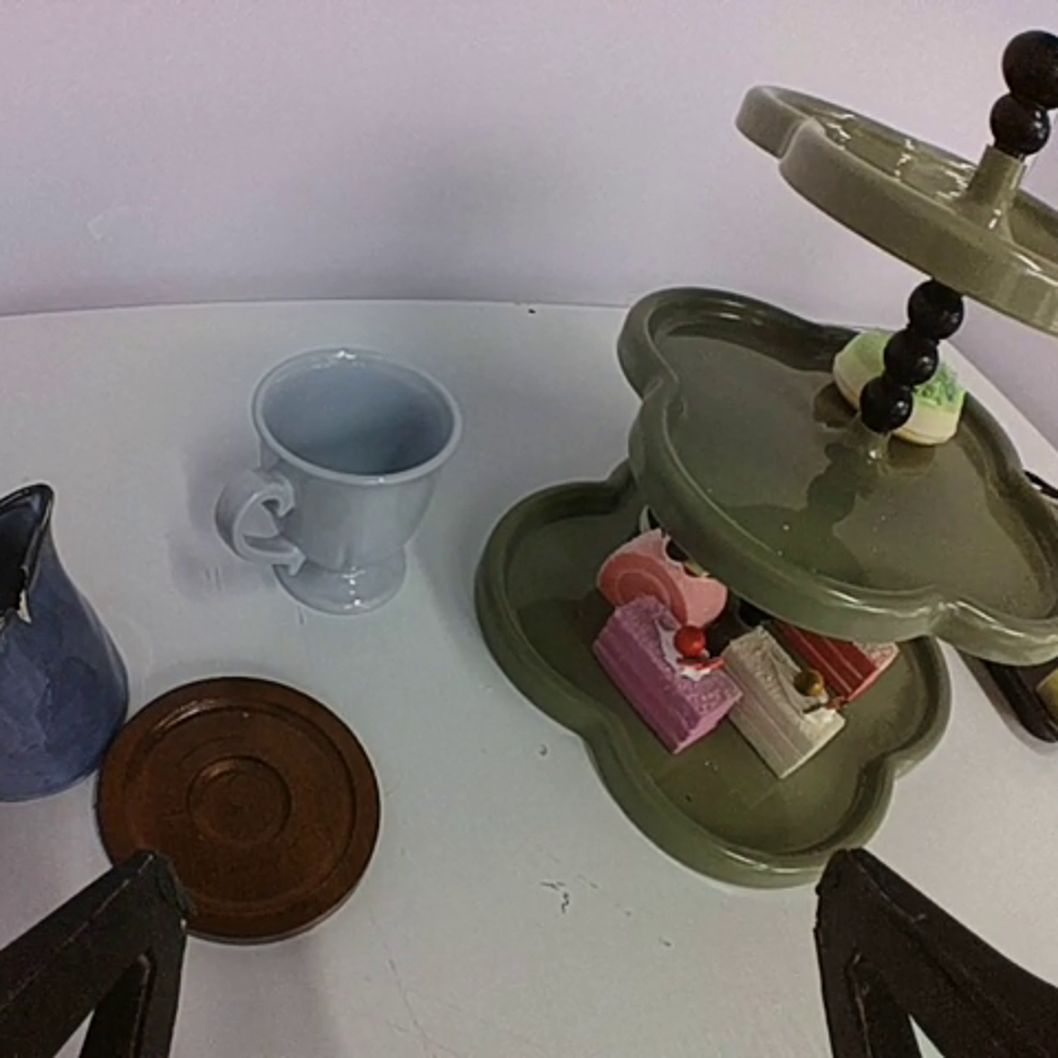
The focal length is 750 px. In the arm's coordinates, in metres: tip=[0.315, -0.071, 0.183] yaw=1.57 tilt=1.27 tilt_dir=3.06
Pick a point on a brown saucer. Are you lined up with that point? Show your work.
Brown saucer: at (234, 776)
Spot straight below the gripper: (378, 1044)
Gap right in the image ≈ -0.066 m
Gap up in the image ≈ 0.096 m
Image right, in the arm's axes = (cos(yaw), sin(yaw)) = (cos(1.57), sin(1.57)) = (0.001, 1.000)
Image up, in the arm's axes = (-sin(yaw), cos(yaw)) = (-1.000, 0.001)
Move = gap right * image right + gap up * image up = -0.066 * (0.001, 1.000) + 0.096 * (-1.000, 0.001) = (-0.096, -0.066) m
Goal = tip + move = (0.315, -0.071) + (-0.096, -0.066) = (0.219, -0.137) m
Distance to move = sqrt((-0.096)^2 + (-0.066)^2) = 0.116 m
Lined up (within 0.02 m)? 0.116 >= 0.02, so no
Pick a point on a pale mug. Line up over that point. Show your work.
Pale mug: at (358, 428)
Spot straight below the gripper: (378, 1044)
Gap right in the image ≈ -0.042 m
Gap up in the image ≈ 0.244 m
Image right, in the arm's axes = (cos(yaw), sin(yaw)) = (cos(1.57), sin(1.57)) = (0.001, 1.000)
Image up, in the arm's axes = (-sin(yaw), cos(yaw)) = (-1.000, 0.001)
Move = gap right * image right + gap up * image up = -0.042 * (0.001, 1.000) + 0.244 * (-1.000, 0.001) = (-0.244, -0.042) m
Goal = tip + move = (0.315, -0.071) + (-0.244, -0.042) = (0.071, -0.113) m
Distance to move = sqrt((-0.244)^2 + (-0.042)^2) = 0.248 m
Lined up before the move (within 0.02 m)? 0.248 >= 0.02, so no
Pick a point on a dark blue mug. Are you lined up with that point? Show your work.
Dark blue mug: at (9, 673)
Spot straight below the gripper: (378, 1044)
Gap right in the image ≈ -0.143 m
Gap up in the image ≈ 0.086 m
Image right, in the arm's axes = (cos(yaw), sin(yaw)) = (cos(1.57), sin(1.57)) = (0.001, 1.000)
Image up, in the arm's axes = (-sin(yaw), cos(yaw)) = (-1.000, 0.001)
Move = gap right * image right + gap up * image up = -0.143 * (0.001, 1.000) + 0.086 * (-1.000, 0.001) = (-0.086, -0.143) m
Goal = tip + move = (0.315, -0.071) + (-0.086, -0.143) = (0.229, -0.214) m
Distance to move = sqrt((-0.086)^2 + (-0.143)^2) = 0.167 m
Lined up (within 0.02 m)? 0.167 >= 0.02, so no
